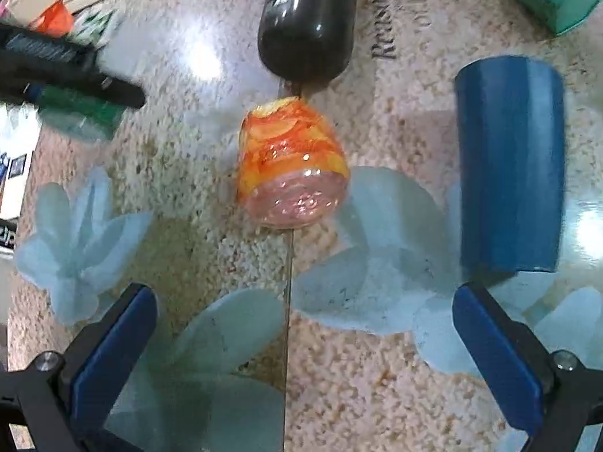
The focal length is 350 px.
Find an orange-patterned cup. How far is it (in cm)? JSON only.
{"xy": [292, 183], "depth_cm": 18.1}
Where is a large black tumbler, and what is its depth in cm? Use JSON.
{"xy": [308, 14], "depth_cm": 21.0}
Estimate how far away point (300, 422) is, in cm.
19.0
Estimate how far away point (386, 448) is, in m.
0.17
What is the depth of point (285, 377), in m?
0.20
